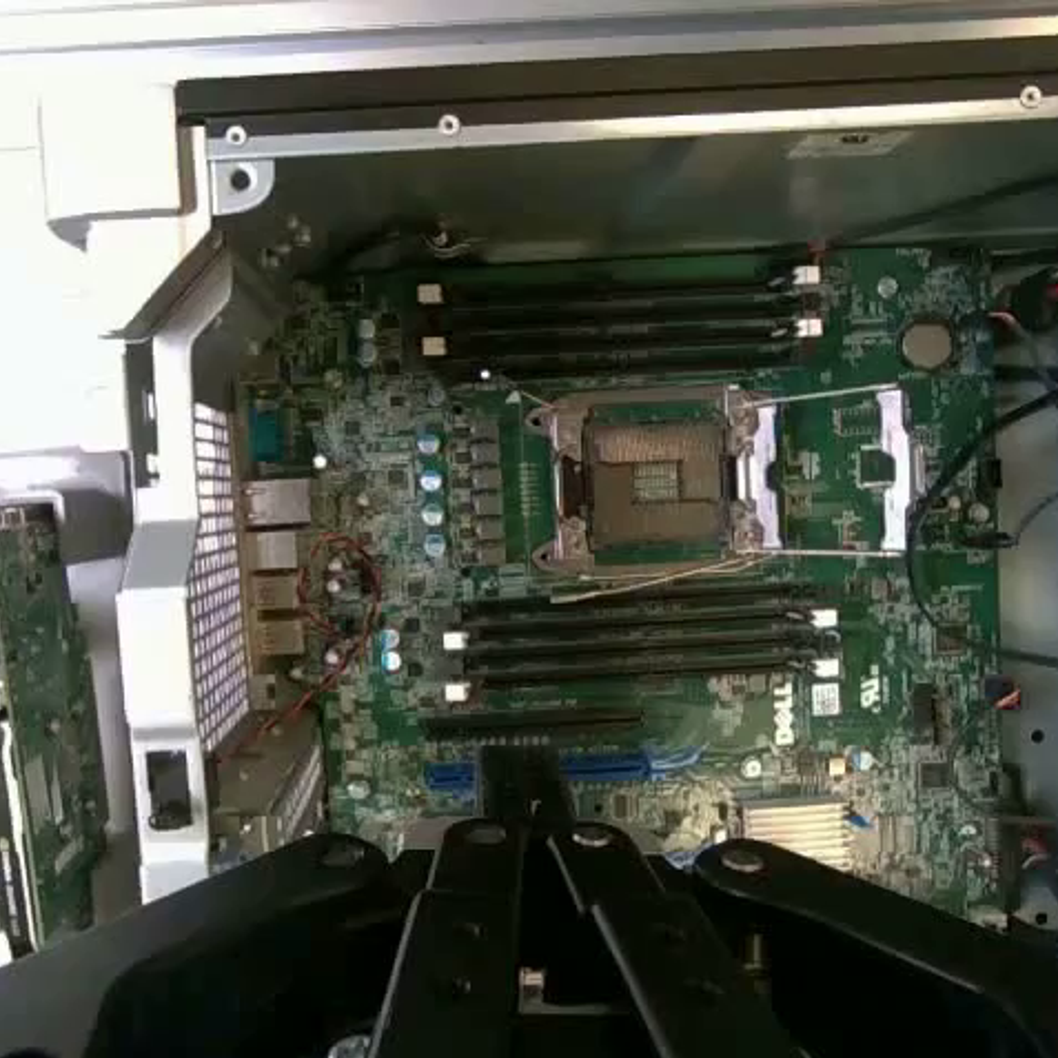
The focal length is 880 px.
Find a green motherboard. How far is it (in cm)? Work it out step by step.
Position in the image: (617, 486)
Endpoints: (284, 597), (993, 583)
Size in the image = sqrt((993 - 284)^2 + (597 - 583)^2) = 709 px
Real size: about 29.1 cm
Distance from the camera = focal length * real size / size in the image = 880 * 29.1 / 709 = 36.1 cm
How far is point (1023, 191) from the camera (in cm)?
28.7
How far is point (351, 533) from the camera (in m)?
0.357
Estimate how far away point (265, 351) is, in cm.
35.2
